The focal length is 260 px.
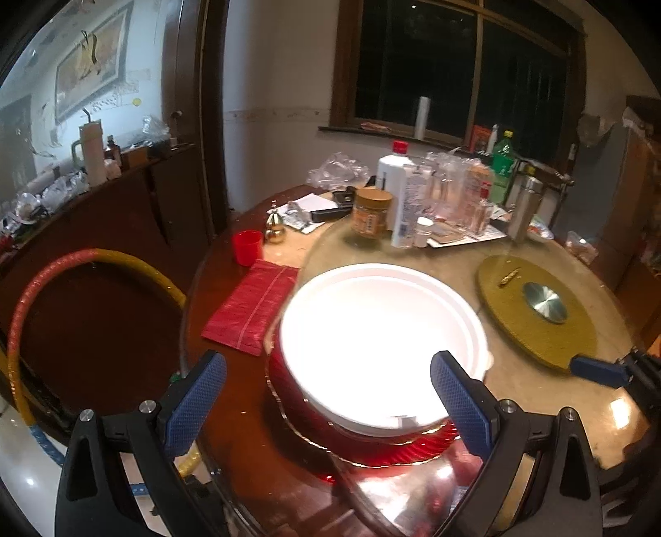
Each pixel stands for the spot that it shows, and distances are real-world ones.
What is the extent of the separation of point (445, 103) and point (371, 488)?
6.130ft

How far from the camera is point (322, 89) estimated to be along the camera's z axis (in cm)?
131.5

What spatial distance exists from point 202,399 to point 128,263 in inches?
35.94

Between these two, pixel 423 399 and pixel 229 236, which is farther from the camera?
pixel 229 236

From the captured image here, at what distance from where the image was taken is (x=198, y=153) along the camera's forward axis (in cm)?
121.9

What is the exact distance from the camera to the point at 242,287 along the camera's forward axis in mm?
354

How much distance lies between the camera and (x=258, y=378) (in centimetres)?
26.1

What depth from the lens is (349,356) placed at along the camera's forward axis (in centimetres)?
17.1

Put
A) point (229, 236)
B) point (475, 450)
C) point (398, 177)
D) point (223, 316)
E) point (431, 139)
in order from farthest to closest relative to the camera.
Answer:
point (431, 139), point (229, 236), point (398, 177), point (223, 316), point (475, 450)

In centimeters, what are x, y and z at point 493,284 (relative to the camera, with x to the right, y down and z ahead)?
(30.1, 2.7, 40.2)

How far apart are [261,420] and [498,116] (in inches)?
79.85

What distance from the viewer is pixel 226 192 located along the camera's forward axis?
62.56 inches

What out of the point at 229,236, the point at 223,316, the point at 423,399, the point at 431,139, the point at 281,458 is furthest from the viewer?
the point at 431,139

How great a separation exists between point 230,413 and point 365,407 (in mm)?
173

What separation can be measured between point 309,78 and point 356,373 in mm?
1701

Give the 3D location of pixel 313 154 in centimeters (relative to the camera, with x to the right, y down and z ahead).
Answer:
(-11.1, -76.3, 158.2)

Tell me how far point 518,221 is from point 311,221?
556 mm

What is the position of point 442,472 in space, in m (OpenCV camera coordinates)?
(0.113, 0.199, 0.173)

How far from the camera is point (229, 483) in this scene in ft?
0.517

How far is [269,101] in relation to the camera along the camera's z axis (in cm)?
139.2

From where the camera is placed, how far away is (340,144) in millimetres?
1519

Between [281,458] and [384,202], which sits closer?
[281,458]

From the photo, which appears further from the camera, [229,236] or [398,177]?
[229,236]
